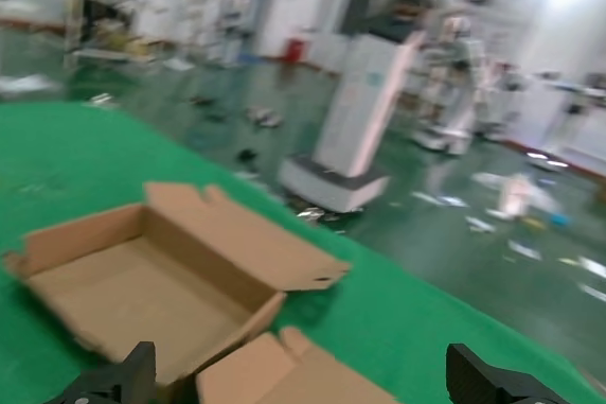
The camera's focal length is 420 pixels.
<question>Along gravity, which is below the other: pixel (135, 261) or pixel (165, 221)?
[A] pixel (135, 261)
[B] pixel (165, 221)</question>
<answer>A</answer>
